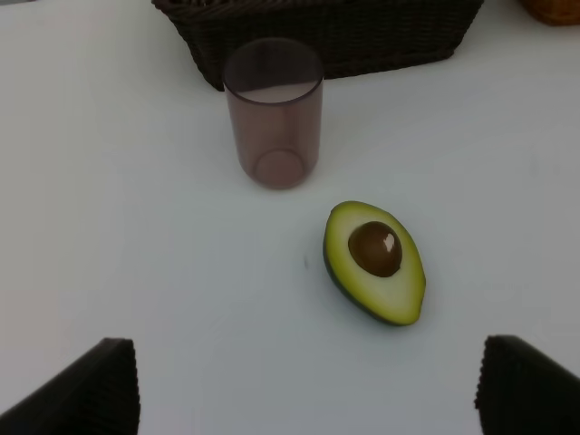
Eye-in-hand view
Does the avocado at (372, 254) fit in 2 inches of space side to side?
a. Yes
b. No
b

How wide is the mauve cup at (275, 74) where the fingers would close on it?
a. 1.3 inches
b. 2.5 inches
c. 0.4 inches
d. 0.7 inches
b

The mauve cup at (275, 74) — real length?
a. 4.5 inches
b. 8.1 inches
a

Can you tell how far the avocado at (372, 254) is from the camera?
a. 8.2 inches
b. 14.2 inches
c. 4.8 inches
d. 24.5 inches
b

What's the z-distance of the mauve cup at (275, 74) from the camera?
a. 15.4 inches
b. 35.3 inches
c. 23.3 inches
a

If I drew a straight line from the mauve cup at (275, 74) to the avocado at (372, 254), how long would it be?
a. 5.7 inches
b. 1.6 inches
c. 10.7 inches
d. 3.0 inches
a

